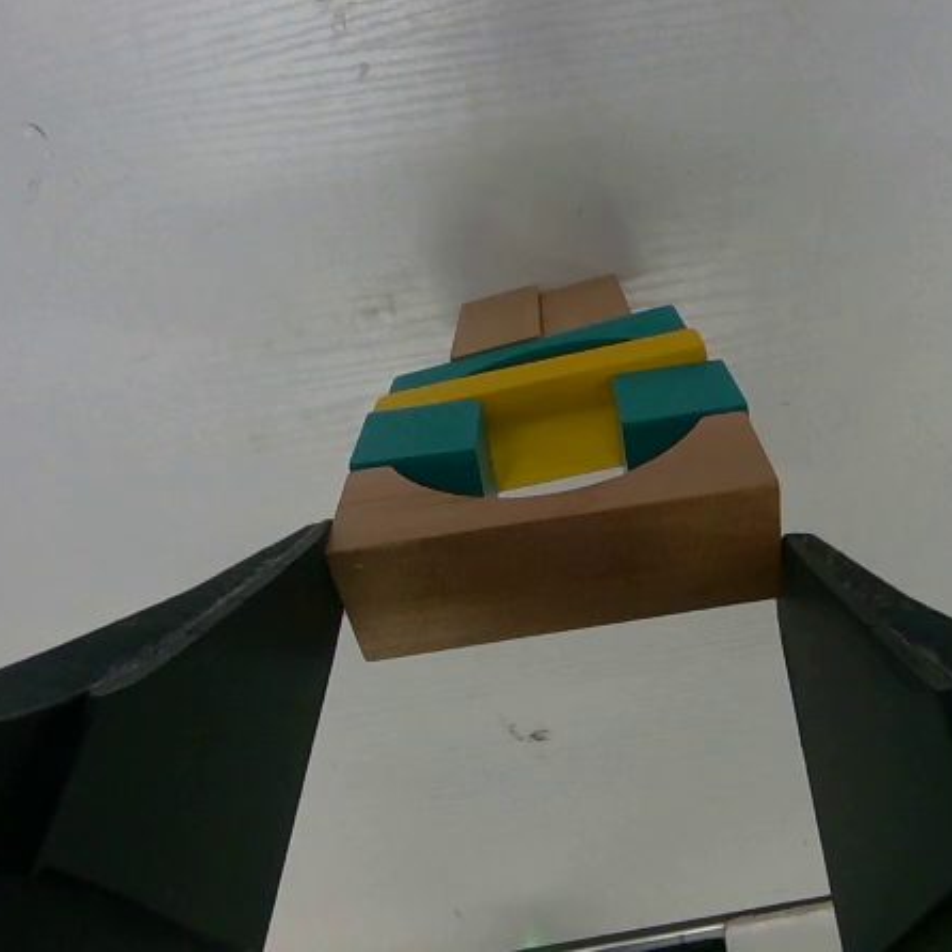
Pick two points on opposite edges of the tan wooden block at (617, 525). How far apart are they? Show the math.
True span ≈ 7.3 cm
Opposite edges: (332, 571), (777, 500)
Apparent span = √((777 − 332)² + (571 − 500)²) = 451 px
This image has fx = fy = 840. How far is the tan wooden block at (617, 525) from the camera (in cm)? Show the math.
Depth = focal length × true span / apparent span = 840 × 7.3 / 451 = 13.6 cm
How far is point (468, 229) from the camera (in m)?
0.249
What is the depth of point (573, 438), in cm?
18.5
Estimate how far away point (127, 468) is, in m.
0.275
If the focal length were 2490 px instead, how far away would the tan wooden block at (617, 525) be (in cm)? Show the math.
Depth = focal length × true span / apparent span = 2490 × 7.3 / 451 = 40.3 cm
